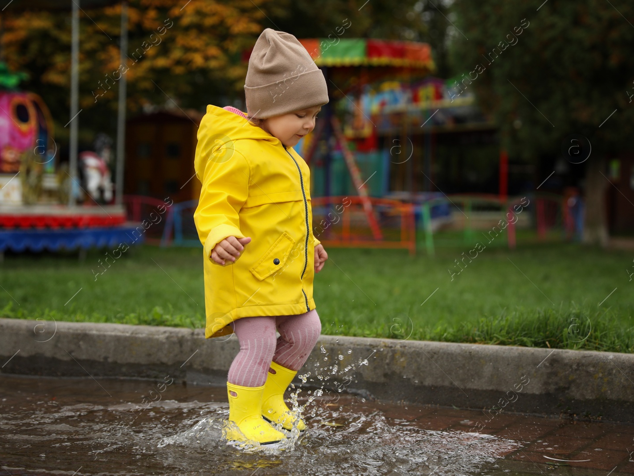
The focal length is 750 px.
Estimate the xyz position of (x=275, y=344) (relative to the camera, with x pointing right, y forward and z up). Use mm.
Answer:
(-168, 3000, -425)

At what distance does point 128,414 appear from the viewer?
3389mm

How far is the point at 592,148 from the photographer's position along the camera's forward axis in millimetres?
13163

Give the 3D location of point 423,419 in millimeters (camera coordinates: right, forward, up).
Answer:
(482, 3400, -821)

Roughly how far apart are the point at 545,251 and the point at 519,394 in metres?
9.22

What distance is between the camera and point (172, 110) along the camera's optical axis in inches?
691

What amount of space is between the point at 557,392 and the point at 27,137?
364 inches

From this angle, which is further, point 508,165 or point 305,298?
point 508,165

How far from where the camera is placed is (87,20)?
609 inches

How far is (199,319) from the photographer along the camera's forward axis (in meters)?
4.44

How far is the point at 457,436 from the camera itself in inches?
124

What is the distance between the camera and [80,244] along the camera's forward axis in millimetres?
9756

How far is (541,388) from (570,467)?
30.6 inches

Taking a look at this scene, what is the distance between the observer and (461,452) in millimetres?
2907

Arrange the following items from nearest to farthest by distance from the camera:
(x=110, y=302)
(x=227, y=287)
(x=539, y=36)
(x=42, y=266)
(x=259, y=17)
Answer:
(x=227, y=287)
(x=110, y=302)
(x=42, y=266)
(x=539, y=36)
(x=259, y=17)

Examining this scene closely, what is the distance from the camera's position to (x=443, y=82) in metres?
19.8

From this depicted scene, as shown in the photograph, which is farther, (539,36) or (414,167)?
(414,167)

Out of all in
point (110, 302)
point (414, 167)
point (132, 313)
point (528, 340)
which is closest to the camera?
point (528, 340)

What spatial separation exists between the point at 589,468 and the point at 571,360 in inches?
32.1

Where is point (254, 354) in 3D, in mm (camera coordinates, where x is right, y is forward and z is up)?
(-245, 2943, -459)

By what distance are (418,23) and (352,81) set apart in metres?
3.48

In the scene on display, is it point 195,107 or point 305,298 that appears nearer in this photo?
point 305,298

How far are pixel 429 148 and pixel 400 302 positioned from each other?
1643cm
